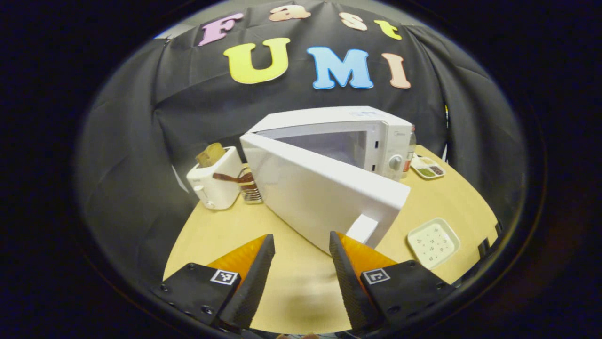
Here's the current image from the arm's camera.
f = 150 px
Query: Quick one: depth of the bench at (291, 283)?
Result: 239 millimeters, roughly.
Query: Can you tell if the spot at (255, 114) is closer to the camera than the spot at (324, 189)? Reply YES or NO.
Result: NO.
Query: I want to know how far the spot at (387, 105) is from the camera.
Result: Maybe 712 millimeters.
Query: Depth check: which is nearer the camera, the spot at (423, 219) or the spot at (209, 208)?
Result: The spot at (423, 219), I think.
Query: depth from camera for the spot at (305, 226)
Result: 299 millimeters, roughly.
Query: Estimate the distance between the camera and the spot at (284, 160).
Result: About 230 millimeters.
